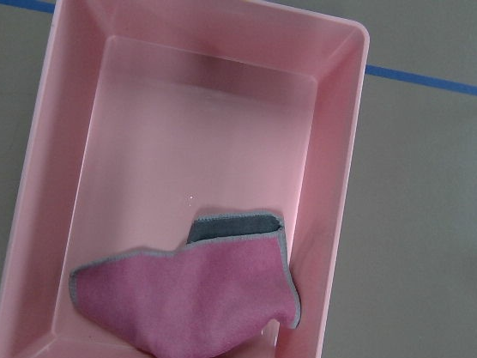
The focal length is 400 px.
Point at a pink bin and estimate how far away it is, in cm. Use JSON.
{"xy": [181, 109], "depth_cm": 40.6}
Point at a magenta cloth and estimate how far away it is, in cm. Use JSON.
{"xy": [184, 305], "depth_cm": 36.6}
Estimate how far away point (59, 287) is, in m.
0.389
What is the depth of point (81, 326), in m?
0.390
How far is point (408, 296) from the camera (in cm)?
42.6
